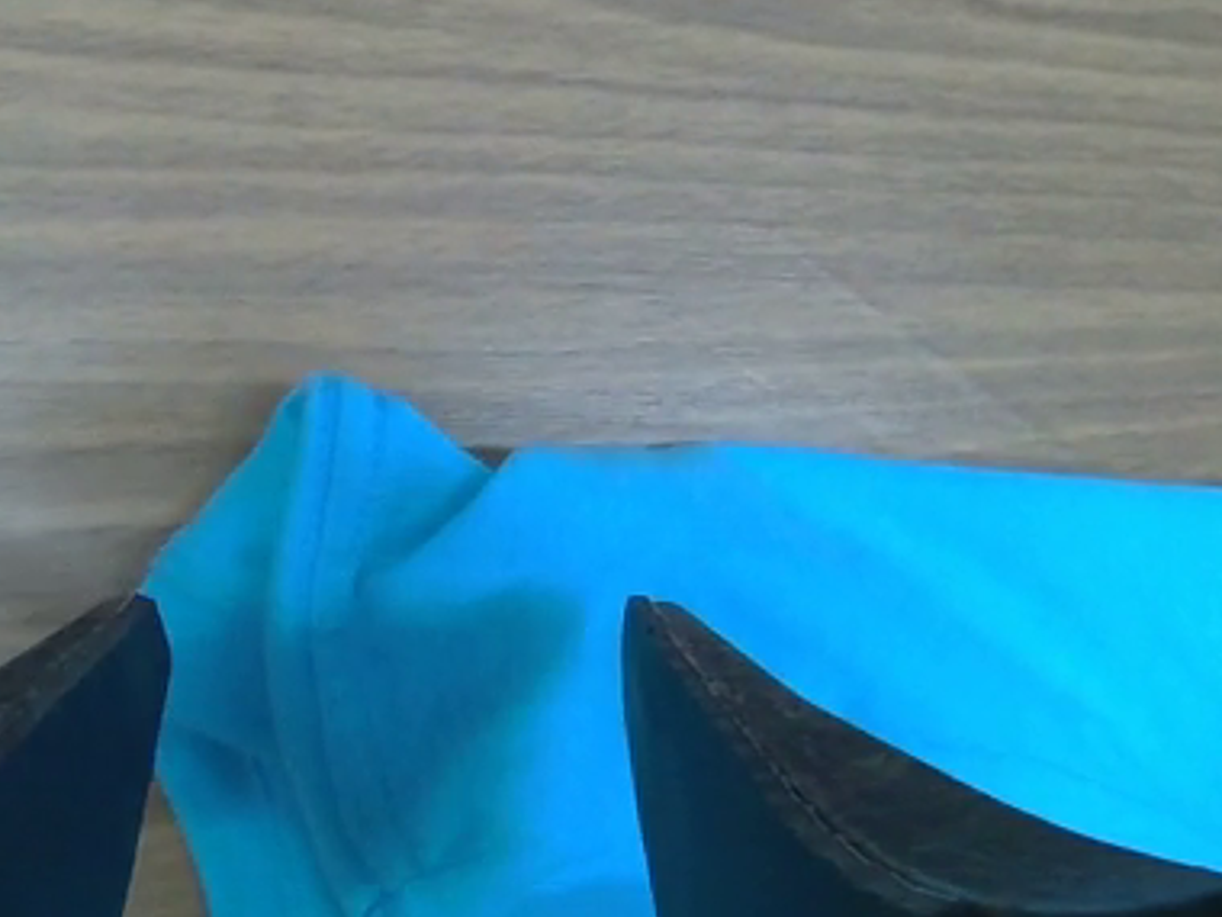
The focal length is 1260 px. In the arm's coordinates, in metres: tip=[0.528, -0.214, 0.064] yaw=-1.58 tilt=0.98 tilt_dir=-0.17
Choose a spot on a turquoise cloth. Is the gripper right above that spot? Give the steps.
Turquoise cloth: pixel (1191, 674)
Going straight down, the gripper lands at: (355, 621)
Error right in the image ~ 0.139 m
Error up in the image ~ -0.012 m
Image right, in the arm's axes = (cos(yaw), sin(yaw)) = (cos(-1.58), sin(-1.58)) = (-0.009, -1.000)
Image up, in the arm's axes = (-sin(yaw), cos(yaw)) = (1.000, -0.009)
Move = error right * image right + error up * image up = 0.139 * (-0.009, -1.000) + (-0.012) * (1.000, -0.009) = (-0.013, -0.139) m
New position = tip + move = (0.528, -0.214) + (-0.013, -0.139) = (0.515, -0.353) m
Distance to move = sqrt((-0.013)**2 + (-0.139)**2) = 0.140 m
Lined up (within 0.02 m)? 0.140 >= 0.02, so no
